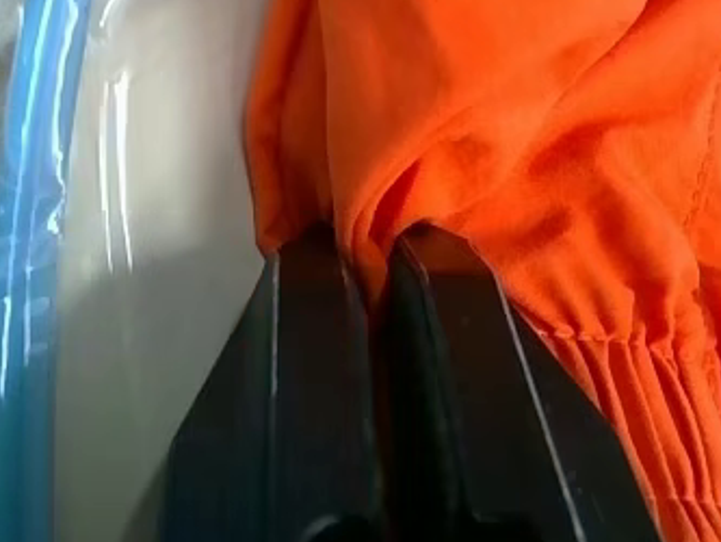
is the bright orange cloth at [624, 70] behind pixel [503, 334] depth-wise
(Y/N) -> Y
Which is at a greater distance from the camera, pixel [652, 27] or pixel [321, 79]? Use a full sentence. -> Between pixel [652, 27] and pixel [321, 79], the one lying at greater depth is pixel [652, 27].
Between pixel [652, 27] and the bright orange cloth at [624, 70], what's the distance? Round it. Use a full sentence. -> The direct distance between pixel [652, 27] and the bright orange cloth at [624, 70] works out to 1 cm.
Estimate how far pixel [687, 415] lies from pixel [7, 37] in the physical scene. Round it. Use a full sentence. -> Measured in 3D, the distance from pixel [7, 37] to pixel [687, 415] is 9 cm.
